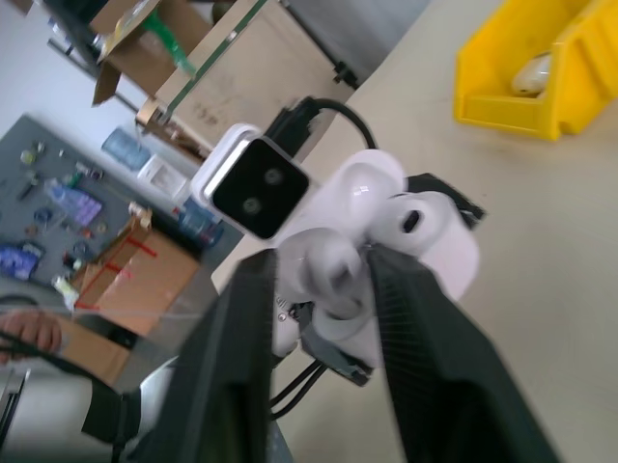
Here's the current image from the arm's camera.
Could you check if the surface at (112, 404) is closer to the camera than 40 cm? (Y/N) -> Y
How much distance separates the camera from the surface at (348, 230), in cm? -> 11.2 cm
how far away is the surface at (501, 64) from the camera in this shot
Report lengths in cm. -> 38.1 cm
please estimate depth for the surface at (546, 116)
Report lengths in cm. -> 29.3 cm
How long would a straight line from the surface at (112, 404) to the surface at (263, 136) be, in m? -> 0.255 m
